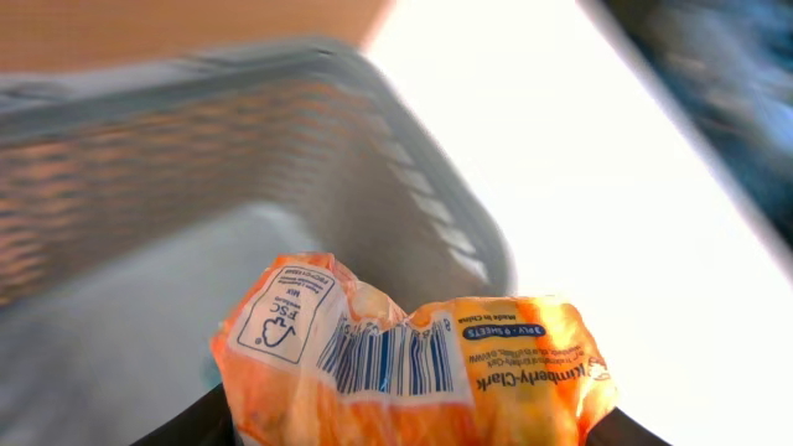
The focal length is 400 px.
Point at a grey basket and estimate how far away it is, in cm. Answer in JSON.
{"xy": [211, 160], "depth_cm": 37.5}
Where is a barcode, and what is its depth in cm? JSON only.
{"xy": [392, 363], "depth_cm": 6.6}
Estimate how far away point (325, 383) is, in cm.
6.2
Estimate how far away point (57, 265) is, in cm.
35.3
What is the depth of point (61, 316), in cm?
38.4
